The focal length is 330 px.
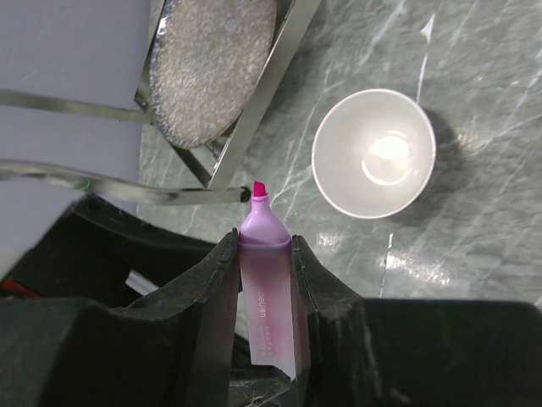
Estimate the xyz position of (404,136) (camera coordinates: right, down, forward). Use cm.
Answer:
(12.3, -6.3, 32.2)

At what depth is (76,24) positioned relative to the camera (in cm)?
54.8

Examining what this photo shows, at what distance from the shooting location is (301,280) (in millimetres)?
93

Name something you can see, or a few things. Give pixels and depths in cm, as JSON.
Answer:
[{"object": "small bowl", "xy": [338, 144], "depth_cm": 34.2}, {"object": "lilac pen", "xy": [268, 296], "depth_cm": 15.1}]

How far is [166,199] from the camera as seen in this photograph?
375 mm

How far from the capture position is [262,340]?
161mm

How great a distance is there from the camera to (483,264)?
0.989 ft

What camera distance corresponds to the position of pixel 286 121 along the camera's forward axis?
42.9 cm

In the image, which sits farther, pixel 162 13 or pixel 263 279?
pixel 162 13

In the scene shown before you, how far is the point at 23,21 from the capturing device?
1.632 feet

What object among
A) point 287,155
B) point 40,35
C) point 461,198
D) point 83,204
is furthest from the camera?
point 40,35

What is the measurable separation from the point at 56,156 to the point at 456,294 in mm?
628

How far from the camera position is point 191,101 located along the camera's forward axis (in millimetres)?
474

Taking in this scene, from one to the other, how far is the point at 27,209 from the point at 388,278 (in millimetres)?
574

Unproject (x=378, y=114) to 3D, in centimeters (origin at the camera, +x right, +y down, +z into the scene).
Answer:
(9.7, -8.4, 31.9)

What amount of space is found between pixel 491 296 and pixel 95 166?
2.104 feet

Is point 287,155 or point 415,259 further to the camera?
point 287,155

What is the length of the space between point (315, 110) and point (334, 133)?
0.079 meters
